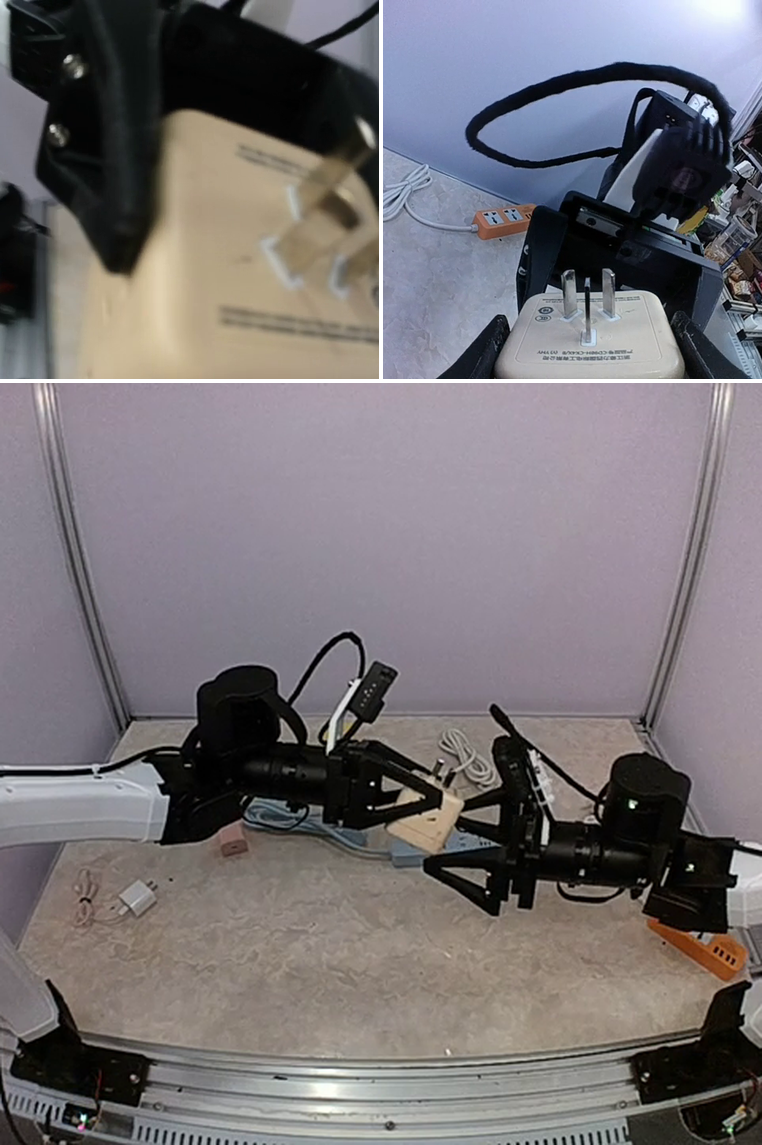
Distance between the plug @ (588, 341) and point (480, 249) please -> 44.8 centimetres
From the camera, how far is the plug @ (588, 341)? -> 7.4 centimetres
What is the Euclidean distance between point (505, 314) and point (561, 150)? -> 40.0 centimetres
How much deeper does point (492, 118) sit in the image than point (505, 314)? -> 21.6 centimetres
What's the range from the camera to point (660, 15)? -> 50.7 centimetres
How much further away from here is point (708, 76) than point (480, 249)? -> 9.8 centimetres
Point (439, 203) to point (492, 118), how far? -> 23.1 centimetres
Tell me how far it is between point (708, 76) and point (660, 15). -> 18.9 centimetres
